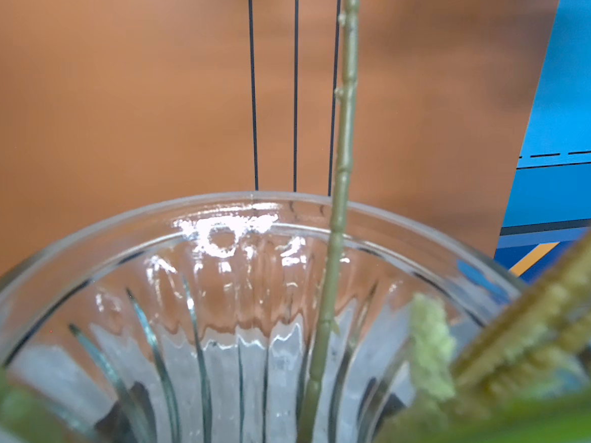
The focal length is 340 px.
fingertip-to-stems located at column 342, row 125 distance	11in
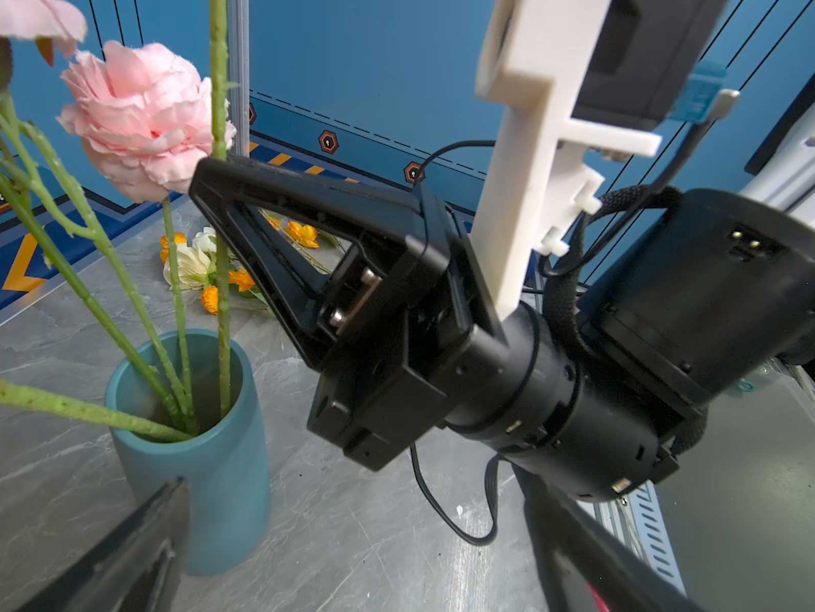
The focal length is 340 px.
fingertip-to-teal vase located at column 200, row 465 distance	5in
